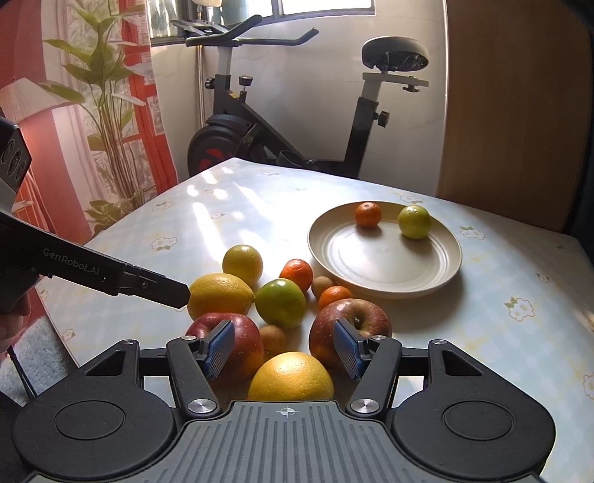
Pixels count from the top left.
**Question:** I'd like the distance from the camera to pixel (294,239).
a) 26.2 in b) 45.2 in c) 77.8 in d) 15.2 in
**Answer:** d

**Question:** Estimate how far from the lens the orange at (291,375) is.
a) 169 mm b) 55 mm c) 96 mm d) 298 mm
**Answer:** a

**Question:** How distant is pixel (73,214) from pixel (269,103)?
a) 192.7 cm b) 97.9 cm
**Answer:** b

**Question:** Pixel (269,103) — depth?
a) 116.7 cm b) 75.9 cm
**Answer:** a

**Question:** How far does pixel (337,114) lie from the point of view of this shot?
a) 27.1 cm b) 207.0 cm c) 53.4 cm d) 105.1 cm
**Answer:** d

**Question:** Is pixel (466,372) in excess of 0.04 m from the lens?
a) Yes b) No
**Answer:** a

